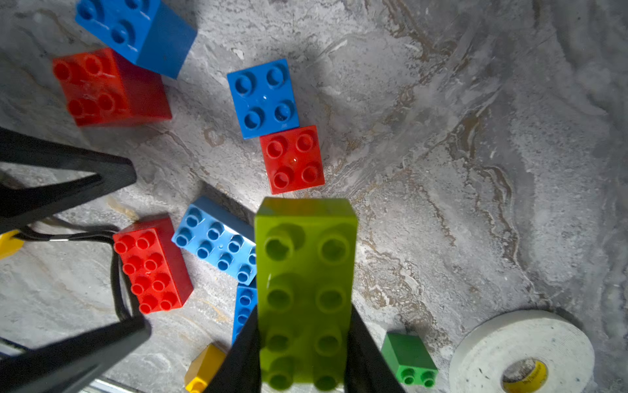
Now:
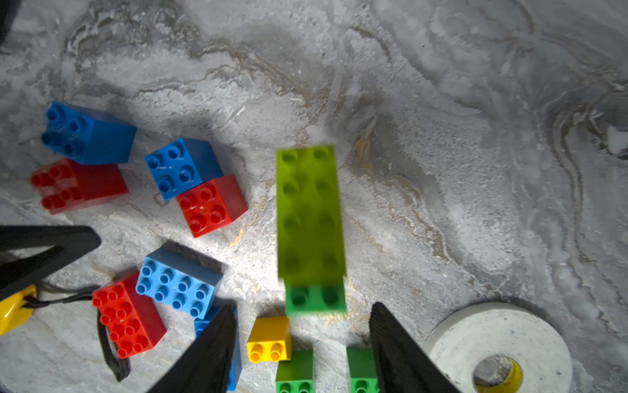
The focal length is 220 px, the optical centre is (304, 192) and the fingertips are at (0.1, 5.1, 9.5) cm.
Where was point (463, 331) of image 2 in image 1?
[510, 333]
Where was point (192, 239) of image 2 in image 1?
[245, 193]
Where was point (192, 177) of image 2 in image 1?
[291, 116]
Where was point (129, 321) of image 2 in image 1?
[156, 274]
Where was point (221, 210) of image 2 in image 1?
[317, 167]
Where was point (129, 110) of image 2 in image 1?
[190, 6]
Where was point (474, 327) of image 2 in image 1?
[520, 331]
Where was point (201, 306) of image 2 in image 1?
[250, 271]
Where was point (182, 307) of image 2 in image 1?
[228, 269]
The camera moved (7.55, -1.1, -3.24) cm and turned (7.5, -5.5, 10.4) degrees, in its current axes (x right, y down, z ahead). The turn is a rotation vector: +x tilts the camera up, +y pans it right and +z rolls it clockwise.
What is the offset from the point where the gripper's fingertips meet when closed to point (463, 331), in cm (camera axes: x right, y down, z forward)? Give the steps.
Same point in image 1: (510, 333)
Lens distortion: small
Corrected for the turn = (510, 333) rotated by (-7.5, 5.5, -10.4) degrees = (608, 345)
Disparity in x = 608 − 463 = 145 px
Pixels from centre = 608 − 304 = 304 px
Depth = (focal length × move right − pixels from centre × move ahead) / disparity = (220 × 7.55 − 304 × (-3.24)) / 145 = (1661 − (-984.96)) / 145 = 2645.96 / 145 = 18.2 cm
Right of the camera ≈ 13.2 cm
Down from the camera ≈ 10.7 cm
Offset = (right, down, depth) − fingertips = (13.2, 10.7, 18.2) − (0.1, 5.1, 9.5) = (13.1, 5.6, 8.7) cm
Between the fingers? no
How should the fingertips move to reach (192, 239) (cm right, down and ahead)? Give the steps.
Same point in image 1: (245, 193)
Lens distortion: small
Corrected for the turn = (245, 193) rotated by (-7.5, 5.5, -10.4) degrees = (270, 230)
Disparity in x = 270 − 192 = 78 px
Pixels from centre = 270 − 304 = -34 px
Depth = (focal length × move right − pixels from centre × move ahead) / disparity = (220 × 7.55 − (-34) × (-3.24)) / 78 = (1661 − 110.16) / 78 = 1550.84 / 78 = 19.9 cm
Right of the camera ≈ -10.1 cm
Down from the camera ≈ 3.9 cm
Offset = (right, down, depth) − fingertips = (-10.1, 3.9, 19.9) − (0.1, 5.1, 9.5) = (-10.2, -1.2, 10.4) cm
Between the fingers? no
